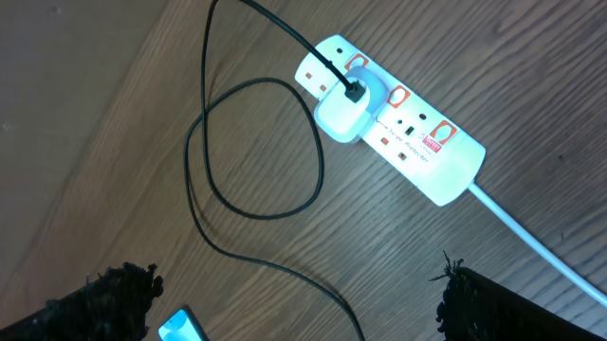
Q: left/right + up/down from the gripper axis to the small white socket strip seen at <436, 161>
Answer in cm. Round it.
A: 12 centimetres to the right and 4 centimetres down.
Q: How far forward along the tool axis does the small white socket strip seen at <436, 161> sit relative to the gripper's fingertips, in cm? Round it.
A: 19 centimetres.
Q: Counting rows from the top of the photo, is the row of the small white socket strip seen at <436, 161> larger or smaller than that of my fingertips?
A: Smaller.
